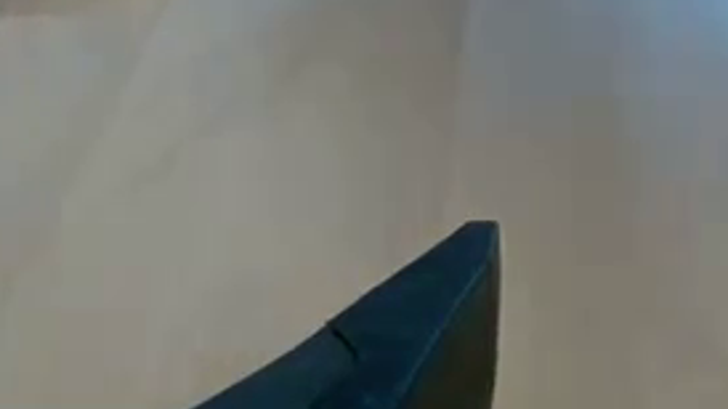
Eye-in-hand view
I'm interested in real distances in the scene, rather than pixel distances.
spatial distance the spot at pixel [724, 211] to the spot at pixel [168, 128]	14.4 cm
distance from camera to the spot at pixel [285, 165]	22.5 cm
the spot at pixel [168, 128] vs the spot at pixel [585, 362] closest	The spot at pixel [585, 362]
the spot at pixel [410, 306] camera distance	8.3 cm
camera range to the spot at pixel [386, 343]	7.4 cm
